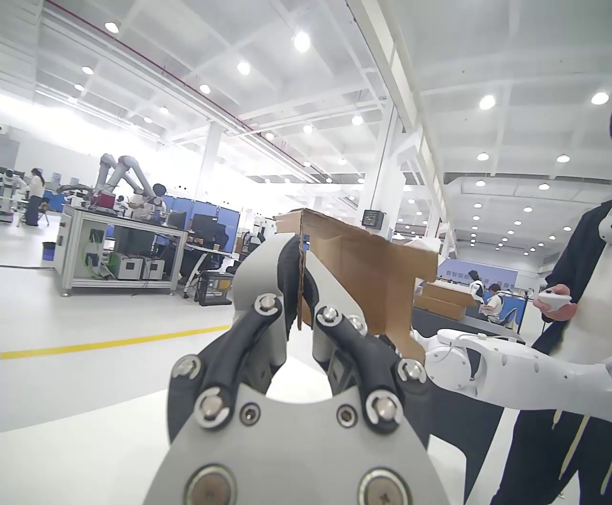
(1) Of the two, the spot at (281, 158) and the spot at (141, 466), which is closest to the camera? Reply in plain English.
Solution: Comparing how far the spot at (281, 158) and the spot at (141, 466) are from the camera, the nearer is the spot at (141, 466).
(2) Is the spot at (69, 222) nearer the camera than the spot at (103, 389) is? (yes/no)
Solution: No
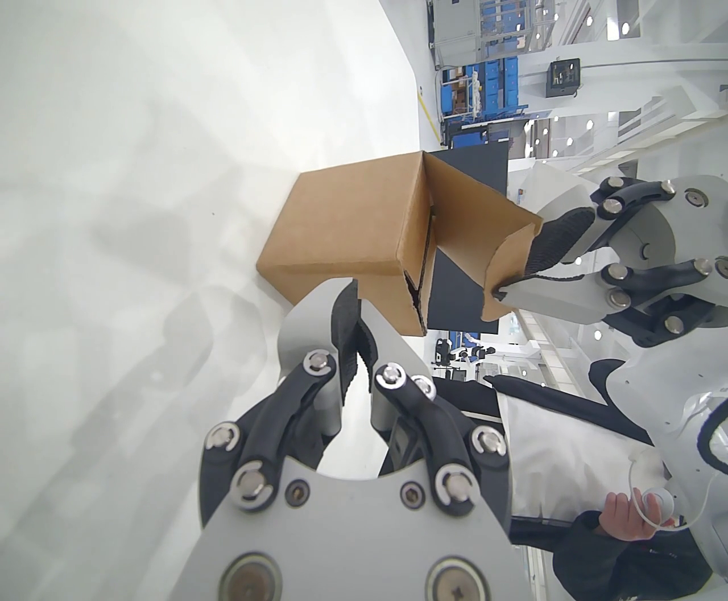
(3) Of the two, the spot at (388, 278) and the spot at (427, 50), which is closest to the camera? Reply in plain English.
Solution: Comparing how far the spot at (388, 278) and the spot at (427, 50) are from the camera, the nearer is the spot at (388, 278).
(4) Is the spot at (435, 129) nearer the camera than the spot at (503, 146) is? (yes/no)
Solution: No
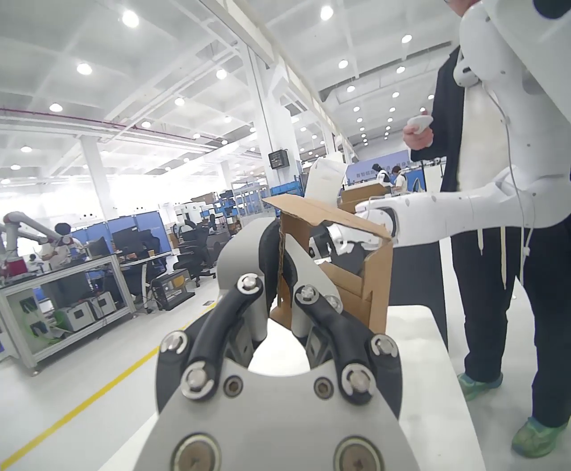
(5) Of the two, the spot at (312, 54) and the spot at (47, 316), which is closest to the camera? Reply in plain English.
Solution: Comparing how far the spot at (312, 54) and the spot at (47, 316) are from the camera, the nearer is the spot at (47, 316).
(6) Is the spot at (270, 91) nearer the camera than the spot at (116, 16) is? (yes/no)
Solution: No
